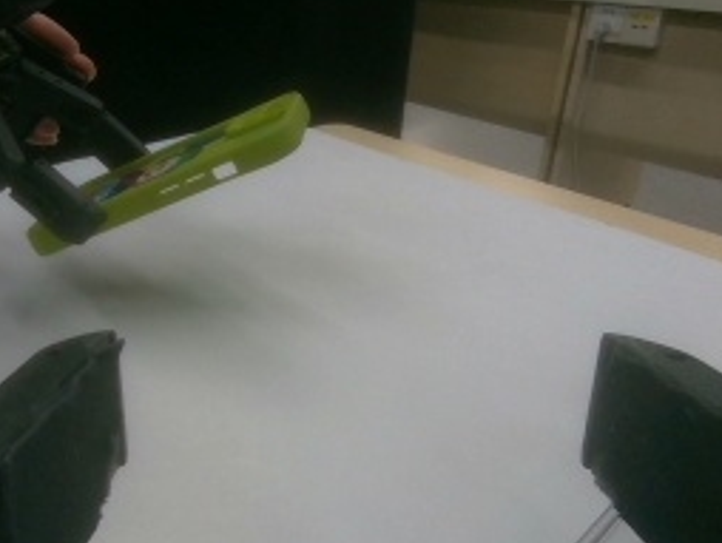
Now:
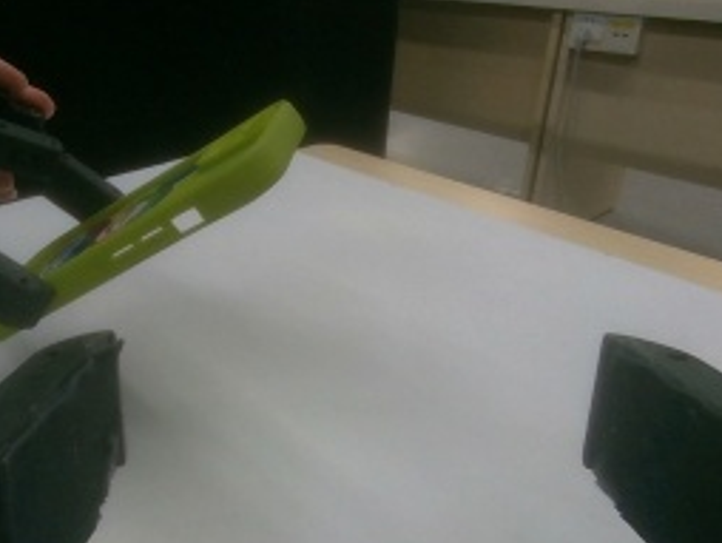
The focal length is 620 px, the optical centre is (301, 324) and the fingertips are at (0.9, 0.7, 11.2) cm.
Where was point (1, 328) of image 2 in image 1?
[56, 241]
